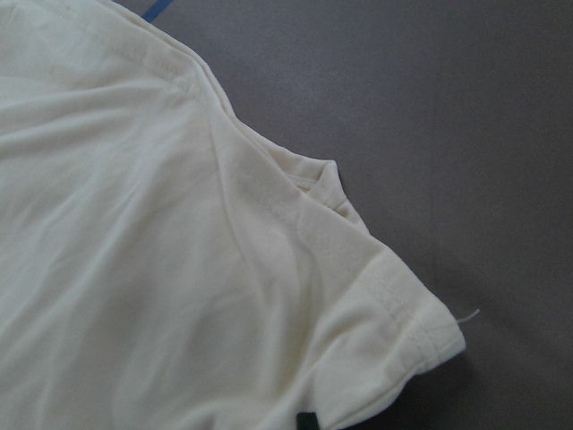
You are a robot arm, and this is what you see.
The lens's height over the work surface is 189 mm.
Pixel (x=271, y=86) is 0 mm above the work surface.
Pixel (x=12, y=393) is 19 mm above the work surface.
